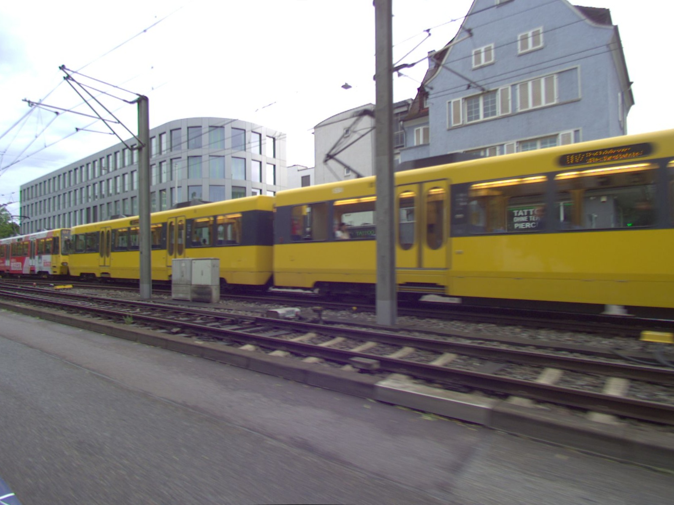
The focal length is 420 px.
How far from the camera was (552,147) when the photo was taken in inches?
337

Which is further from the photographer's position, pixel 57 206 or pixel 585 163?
pixel 57 206

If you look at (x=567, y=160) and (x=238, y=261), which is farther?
(x=238, y=261)

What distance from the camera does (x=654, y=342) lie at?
20.9ft

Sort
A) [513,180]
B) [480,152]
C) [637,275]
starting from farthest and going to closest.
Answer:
[480,152], [513,180], [637,275]

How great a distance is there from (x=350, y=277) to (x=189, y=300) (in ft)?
18.8

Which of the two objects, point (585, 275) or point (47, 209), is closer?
point (585, 275)

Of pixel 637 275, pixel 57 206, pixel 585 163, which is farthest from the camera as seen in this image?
pixel 57 206

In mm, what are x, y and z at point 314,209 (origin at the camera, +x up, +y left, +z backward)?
(1211, 673, -12230)

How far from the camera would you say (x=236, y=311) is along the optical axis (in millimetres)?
11382

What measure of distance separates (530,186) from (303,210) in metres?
7.53

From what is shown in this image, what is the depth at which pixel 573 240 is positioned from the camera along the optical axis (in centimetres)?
824

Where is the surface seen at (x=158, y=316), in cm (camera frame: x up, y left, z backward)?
(-159, 456, -1039)

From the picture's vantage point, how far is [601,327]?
8.30 m

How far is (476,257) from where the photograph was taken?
9323mm

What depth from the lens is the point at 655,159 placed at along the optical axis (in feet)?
24.7

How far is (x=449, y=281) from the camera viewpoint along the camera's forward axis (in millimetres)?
9715

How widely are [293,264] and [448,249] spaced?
18.5 ft

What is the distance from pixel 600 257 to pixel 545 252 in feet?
2.90

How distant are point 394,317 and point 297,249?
462 cm

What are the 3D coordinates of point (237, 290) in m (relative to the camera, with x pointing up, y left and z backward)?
(-1.38, 3.69, -15.35)

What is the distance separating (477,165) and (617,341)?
4156 millimetres

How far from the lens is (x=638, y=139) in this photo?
303 inches
